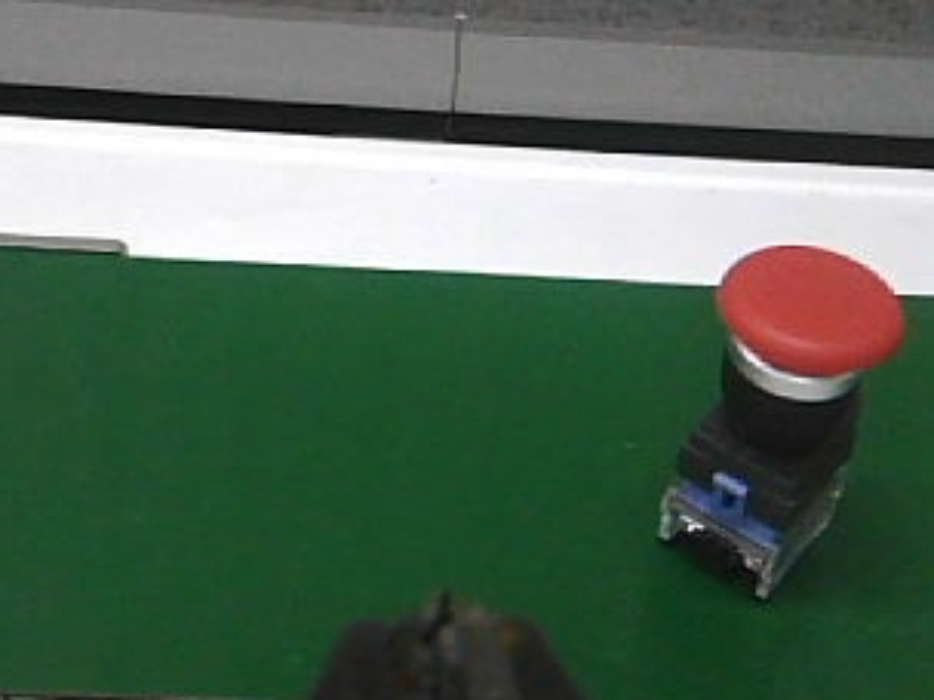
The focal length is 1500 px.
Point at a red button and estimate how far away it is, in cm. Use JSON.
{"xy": [809, 311], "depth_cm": 30.8}
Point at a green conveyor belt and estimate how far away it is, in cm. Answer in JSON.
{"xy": [84, 474], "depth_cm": 36.6}
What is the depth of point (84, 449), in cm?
37.2
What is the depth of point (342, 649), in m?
0.109
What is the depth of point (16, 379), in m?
0.388
